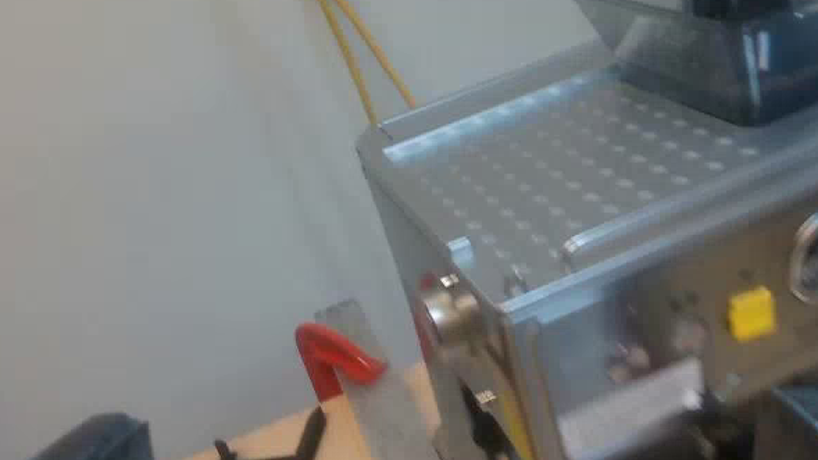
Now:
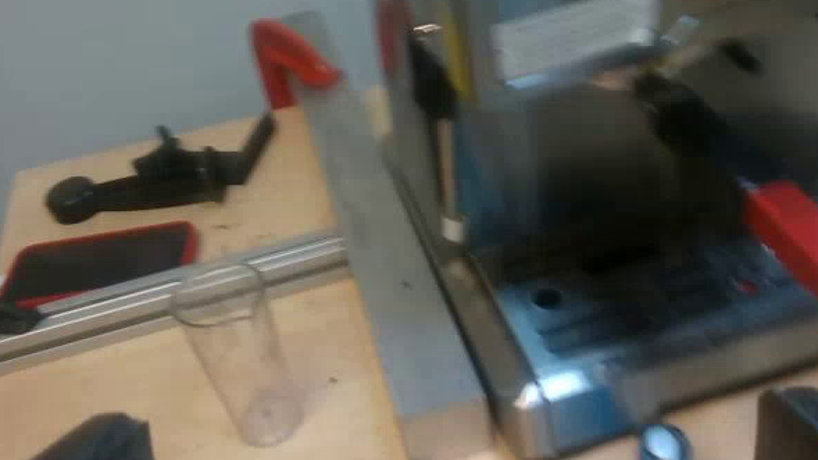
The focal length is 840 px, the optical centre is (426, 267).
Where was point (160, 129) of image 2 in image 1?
[218, 445]
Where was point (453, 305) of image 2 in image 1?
out of view
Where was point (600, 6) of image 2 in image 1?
[650, 383]
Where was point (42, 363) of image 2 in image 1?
out of view
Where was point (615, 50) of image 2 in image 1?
[668, 414]
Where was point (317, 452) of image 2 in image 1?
out of view
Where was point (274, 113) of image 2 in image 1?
[322, 406]
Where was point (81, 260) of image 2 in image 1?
out of view
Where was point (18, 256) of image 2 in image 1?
out of view
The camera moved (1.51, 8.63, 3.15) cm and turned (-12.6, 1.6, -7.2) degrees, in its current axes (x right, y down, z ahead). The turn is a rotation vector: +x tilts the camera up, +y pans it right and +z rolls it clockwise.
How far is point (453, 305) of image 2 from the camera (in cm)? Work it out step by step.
Match in image 1: out of view, so can't triangulate
Estimated depth ≈ 53.3 cm
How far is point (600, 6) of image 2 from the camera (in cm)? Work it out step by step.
Match in image 1: (650, 383)
Lens distortion: small
Corrected for the turn = (650, 383) rotated by (12.6, -1.6, 7.2) degrees = (619, 223)
Disparity in y = 223 - 6 = 217 px
Pixels from centre = 223 - 267 = -44 px
Depth = (focal length × move down - pixels from centre × move ahead) / disparity = (840 × 8.63 - (-44) × 3.15) / 217 = (7249.2 - (-138.6)) / 217 = 7387.8 / 217 = 34.0 cm
